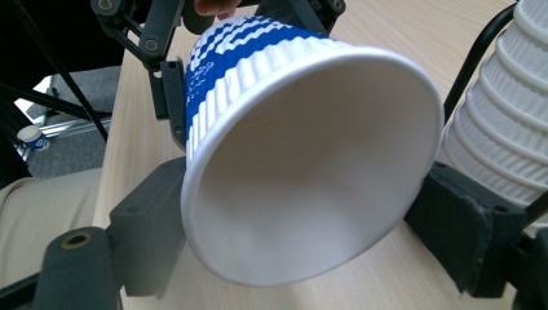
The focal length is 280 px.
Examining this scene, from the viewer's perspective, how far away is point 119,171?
248 mm

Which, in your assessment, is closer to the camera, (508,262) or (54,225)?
(508,262)

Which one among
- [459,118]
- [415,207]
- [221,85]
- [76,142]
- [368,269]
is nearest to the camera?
[221,85]

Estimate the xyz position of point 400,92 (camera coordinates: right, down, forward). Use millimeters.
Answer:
(34, -17, 76)

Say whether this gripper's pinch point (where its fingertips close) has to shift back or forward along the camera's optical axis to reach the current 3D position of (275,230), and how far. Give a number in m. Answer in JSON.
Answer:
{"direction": "back", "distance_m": 0.017}

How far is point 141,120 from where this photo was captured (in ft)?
0.963

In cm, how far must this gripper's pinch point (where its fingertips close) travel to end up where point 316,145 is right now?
1.3

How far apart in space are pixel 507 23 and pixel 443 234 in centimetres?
11.8

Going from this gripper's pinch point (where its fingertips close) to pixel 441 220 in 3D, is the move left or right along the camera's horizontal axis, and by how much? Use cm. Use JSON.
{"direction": "right", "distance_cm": 3.8}

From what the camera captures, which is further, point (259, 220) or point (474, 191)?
point (259, 220)

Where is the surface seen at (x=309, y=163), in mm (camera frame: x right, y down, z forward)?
(14, 4, 113)

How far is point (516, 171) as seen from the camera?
133 millimetres

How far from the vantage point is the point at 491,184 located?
0.478 feet

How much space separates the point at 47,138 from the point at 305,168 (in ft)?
4.771

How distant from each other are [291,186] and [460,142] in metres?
0.111

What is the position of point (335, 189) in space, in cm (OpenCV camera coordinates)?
(2.2, 1.3, 10.2)

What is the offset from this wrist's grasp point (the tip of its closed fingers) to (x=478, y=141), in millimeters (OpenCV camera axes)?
(97, -13, 32)

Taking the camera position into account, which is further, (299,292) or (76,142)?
(76,142)

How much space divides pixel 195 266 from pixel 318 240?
124mm

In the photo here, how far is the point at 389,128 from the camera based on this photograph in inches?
3.39

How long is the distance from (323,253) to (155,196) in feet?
0.182

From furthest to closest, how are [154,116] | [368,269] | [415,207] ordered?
[154,116], [368,269], [415,207]

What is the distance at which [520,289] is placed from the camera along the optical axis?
61 millimetres

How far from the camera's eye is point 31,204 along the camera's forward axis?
32.5cm

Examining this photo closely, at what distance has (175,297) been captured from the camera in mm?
175

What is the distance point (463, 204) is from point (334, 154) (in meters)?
0.046

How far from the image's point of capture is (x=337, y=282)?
0.582 ft
